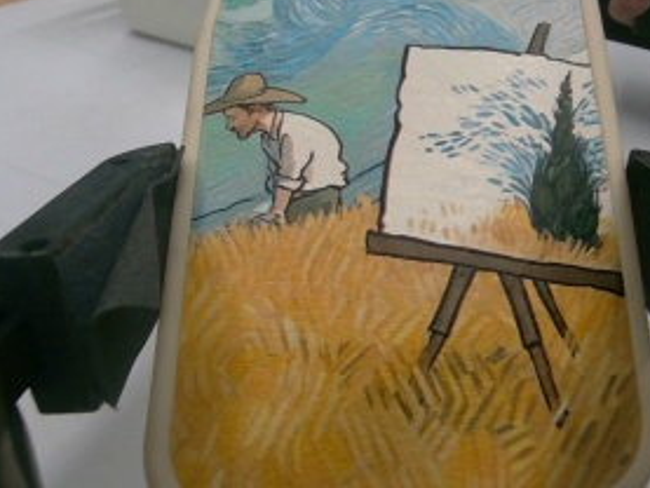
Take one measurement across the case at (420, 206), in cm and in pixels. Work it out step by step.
True span ≈ 7.7 cm
Opposite edges: (177, 206), (627, 206)
Apparent span = 627 - 177 = 450 px
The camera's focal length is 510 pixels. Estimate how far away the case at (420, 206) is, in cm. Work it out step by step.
Depth = focal length × true span / apparent span = 510 × 7.7 / 450 = 8.7 cm
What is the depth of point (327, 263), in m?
0.081
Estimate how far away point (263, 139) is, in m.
0.088
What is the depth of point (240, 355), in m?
0.075
